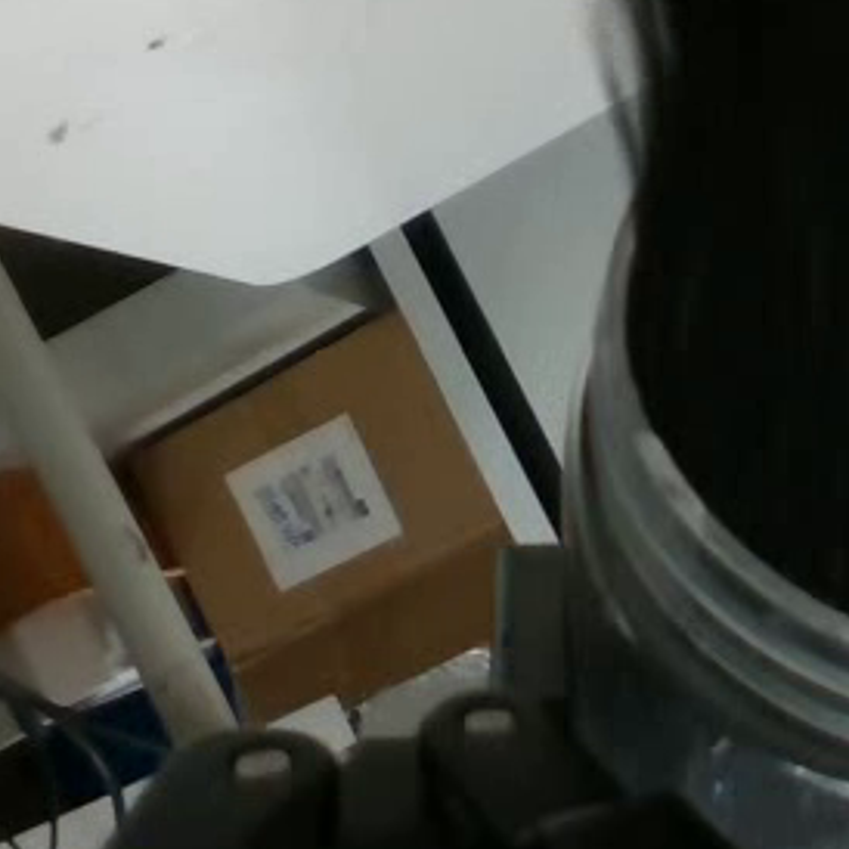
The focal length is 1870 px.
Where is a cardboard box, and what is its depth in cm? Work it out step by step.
Pixel: (326, 515)
Edges: (260, 387), (405, 678)
Size in pixels = √((405 − 260)² + (678 − 387)²) = 325 px
True size ≈ 23.2 cm
Depth = focal length × true size / size in pixels = 1870 × 23.2 / 325 = 133.5 cm
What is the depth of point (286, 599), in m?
1.348
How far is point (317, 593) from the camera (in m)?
1.341
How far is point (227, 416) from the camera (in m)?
1.347
